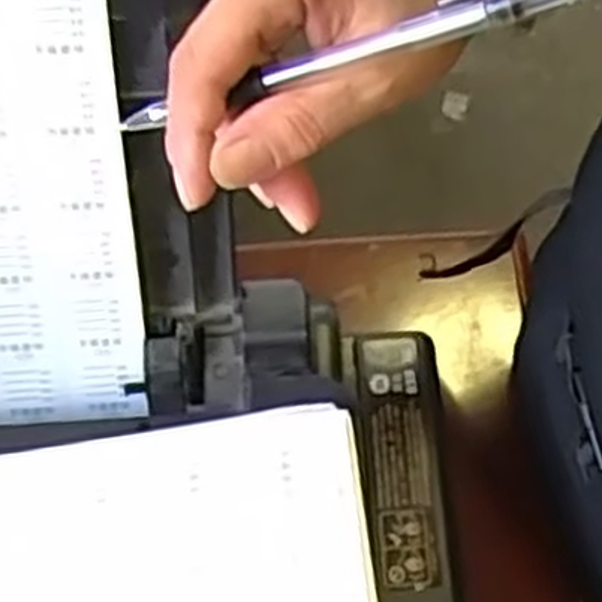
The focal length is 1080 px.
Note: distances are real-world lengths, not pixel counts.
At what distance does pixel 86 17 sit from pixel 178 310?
0.482 ft

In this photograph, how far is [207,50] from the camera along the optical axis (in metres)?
0.319

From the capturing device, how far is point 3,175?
45.6 centimetres

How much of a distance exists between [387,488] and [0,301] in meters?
0.193

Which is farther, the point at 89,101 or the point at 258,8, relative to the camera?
the point at 89,101

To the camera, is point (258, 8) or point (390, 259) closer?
point (258, 8)

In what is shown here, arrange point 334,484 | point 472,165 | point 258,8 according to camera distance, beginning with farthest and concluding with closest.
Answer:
point 472,165 → point 334,484 → point 258,8

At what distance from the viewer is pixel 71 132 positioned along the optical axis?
0.445m

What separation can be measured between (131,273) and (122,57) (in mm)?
100

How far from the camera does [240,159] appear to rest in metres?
0.333

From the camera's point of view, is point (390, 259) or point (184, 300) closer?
point (184, 300)

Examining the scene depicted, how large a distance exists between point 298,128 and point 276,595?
184 mm

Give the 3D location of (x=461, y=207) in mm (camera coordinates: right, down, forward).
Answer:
(99, -58, 664)

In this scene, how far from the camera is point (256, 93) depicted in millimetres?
336

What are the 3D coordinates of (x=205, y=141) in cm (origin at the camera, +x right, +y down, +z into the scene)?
(-2.9, -4.9, 33.1)

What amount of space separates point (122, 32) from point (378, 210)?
0.861ft

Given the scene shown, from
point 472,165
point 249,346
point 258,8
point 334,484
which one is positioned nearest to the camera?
point 258,8

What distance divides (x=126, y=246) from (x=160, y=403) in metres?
0.074

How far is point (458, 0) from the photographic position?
12.03 inches

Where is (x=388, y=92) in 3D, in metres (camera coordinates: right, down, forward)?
(0.028, -0.066, 0.338)

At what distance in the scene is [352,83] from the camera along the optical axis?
332 mm

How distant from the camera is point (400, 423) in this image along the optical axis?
0.521 metres

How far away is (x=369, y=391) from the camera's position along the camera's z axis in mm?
532
